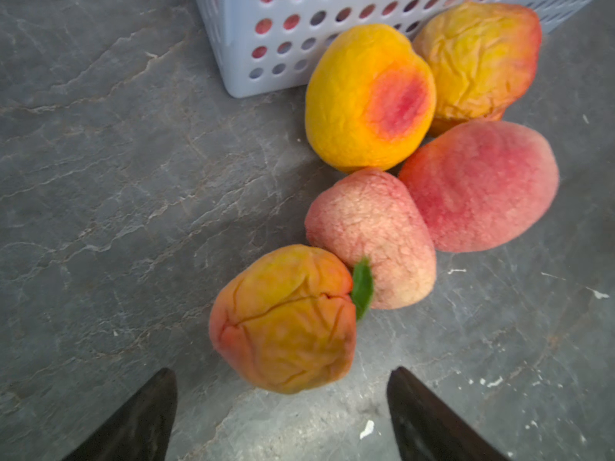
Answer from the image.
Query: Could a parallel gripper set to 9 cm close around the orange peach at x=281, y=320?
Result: yes
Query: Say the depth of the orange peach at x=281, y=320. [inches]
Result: 4.1 in
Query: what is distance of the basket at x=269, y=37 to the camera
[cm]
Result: 13.1 cm
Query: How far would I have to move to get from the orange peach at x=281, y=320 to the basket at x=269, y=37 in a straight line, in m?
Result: 0.129 m
